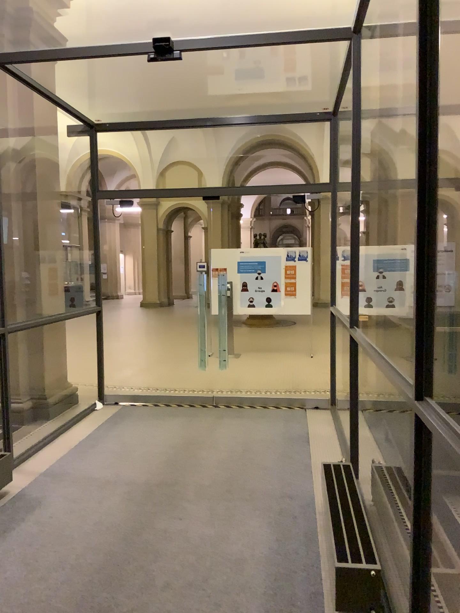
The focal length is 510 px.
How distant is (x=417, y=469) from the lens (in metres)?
1.77

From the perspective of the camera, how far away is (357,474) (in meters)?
3.15

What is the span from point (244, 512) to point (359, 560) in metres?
1.10

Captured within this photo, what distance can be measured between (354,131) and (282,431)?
2760 millimetres

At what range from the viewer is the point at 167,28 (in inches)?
140

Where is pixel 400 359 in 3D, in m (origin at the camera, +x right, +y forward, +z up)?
(0.79, 2.36, -0.28)

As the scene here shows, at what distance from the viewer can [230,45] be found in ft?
12.2

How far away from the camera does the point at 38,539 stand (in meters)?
3.00

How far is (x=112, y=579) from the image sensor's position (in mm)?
2600

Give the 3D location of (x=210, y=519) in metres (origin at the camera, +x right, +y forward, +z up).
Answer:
(-0.11, 3.19, -1.38)

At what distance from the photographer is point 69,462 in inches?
162

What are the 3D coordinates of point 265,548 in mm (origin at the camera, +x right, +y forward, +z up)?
(207, 2857, -1396)

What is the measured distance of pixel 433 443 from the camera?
175cm

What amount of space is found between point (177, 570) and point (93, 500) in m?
1.03

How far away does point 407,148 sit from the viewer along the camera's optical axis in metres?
4.99
